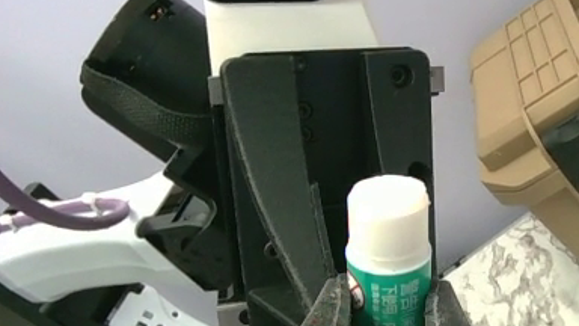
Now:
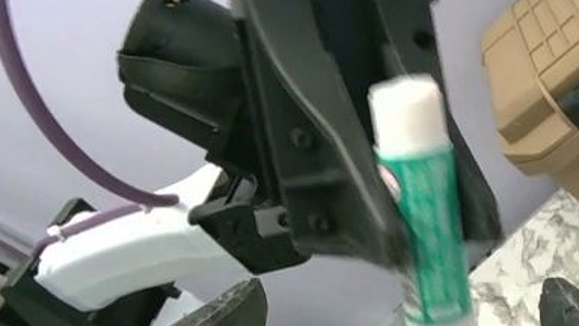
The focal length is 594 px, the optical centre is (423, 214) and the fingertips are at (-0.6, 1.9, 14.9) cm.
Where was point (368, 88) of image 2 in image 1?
[350, 189]
